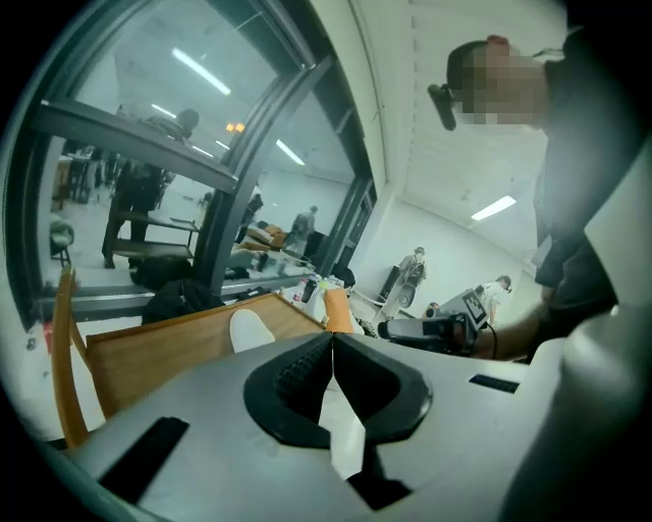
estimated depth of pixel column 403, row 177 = 2.85 m
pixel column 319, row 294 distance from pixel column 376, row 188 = 2.12 m
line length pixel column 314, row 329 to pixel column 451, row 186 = 3.31 m
